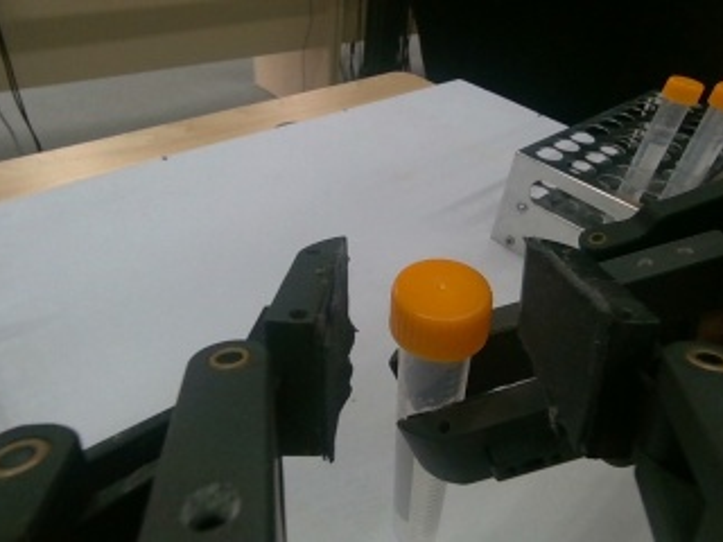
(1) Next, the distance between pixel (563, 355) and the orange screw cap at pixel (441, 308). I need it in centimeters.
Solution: 2.7
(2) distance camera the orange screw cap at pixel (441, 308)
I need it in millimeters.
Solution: 99
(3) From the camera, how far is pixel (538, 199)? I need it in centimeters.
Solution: 33.1
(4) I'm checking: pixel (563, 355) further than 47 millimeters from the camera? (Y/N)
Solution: Y
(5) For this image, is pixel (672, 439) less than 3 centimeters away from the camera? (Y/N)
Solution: N
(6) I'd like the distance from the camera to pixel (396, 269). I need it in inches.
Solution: 13.2
